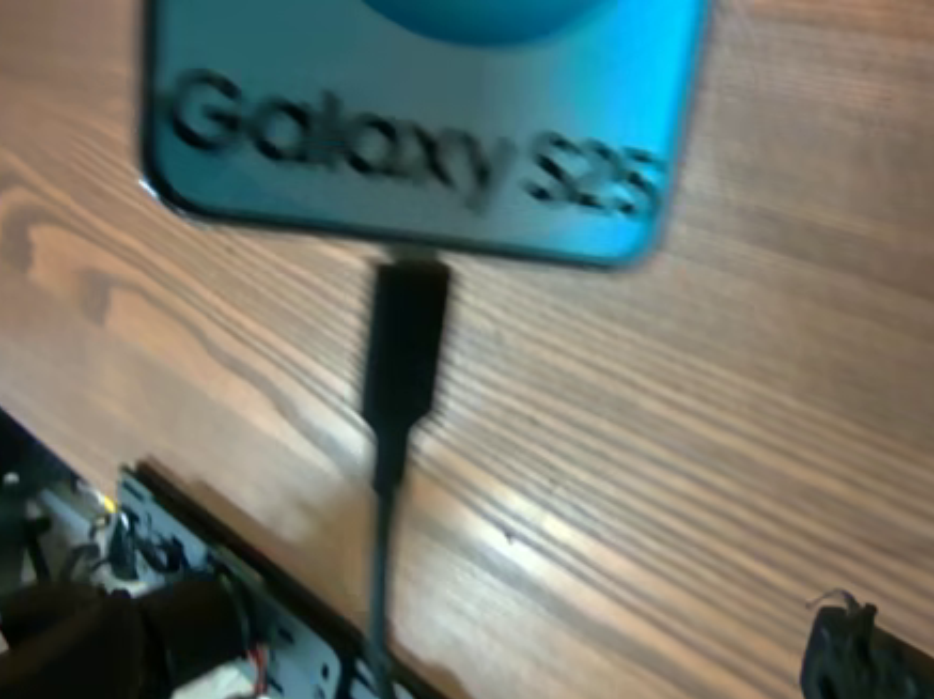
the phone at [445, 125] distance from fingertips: 67 mm
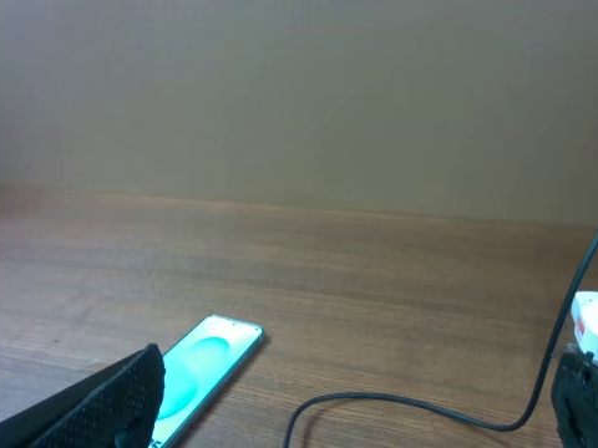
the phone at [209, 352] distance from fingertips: 303 mm
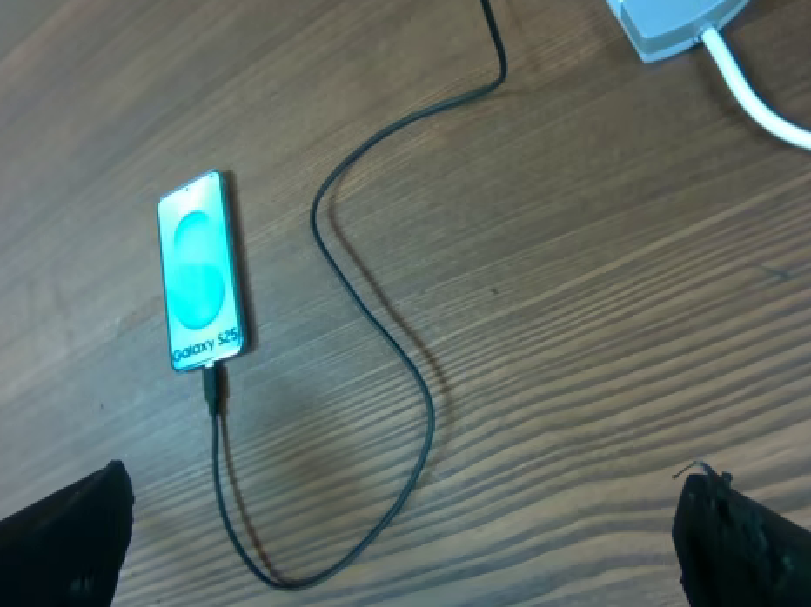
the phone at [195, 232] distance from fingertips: 379 mm
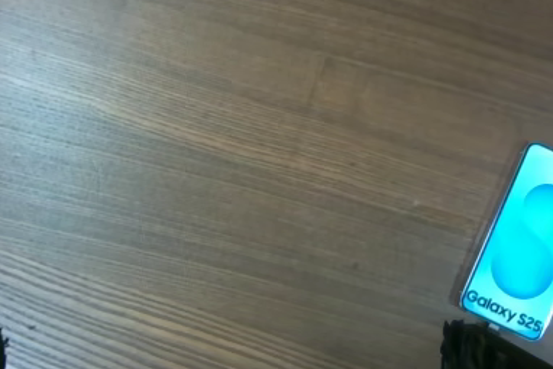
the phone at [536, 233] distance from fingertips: 369 mm
